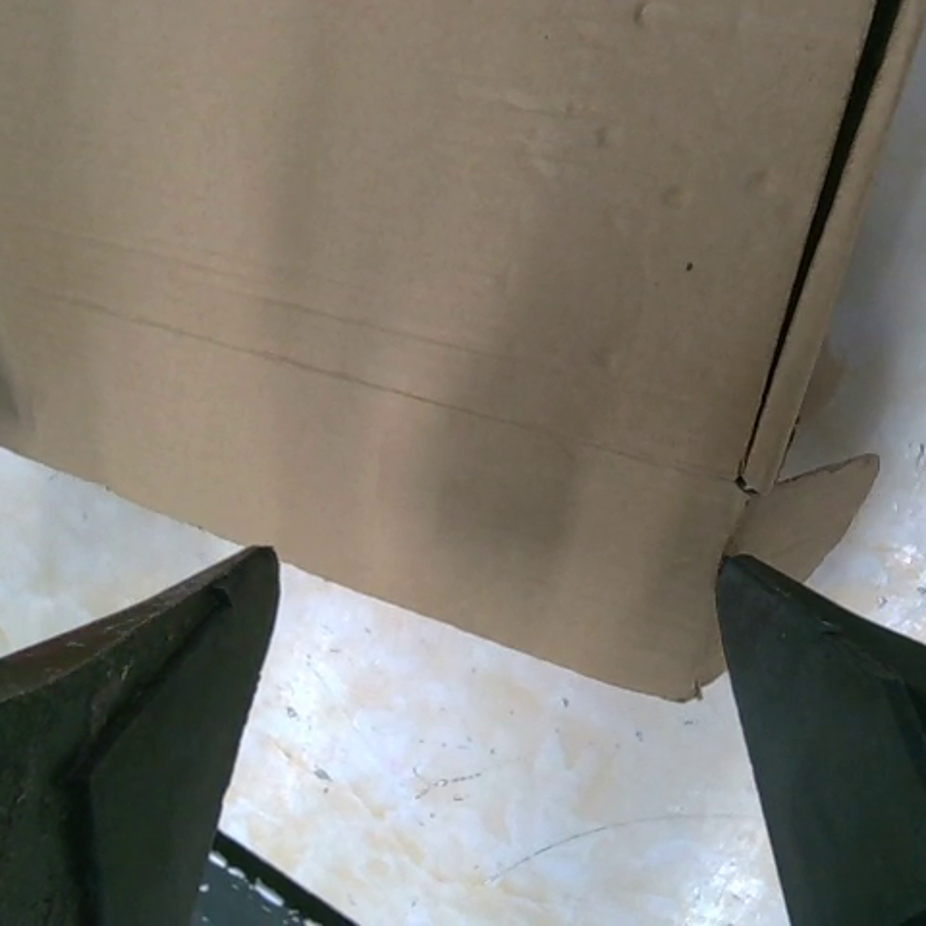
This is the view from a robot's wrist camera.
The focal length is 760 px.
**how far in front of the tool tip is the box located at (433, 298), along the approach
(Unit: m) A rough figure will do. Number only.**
0.04

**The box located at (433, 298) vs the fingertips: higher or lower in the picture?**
higher

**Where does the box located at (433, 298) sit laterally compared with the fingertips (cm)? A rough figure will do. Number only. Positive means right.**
-1

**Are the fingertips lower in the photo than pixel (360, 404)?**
yes

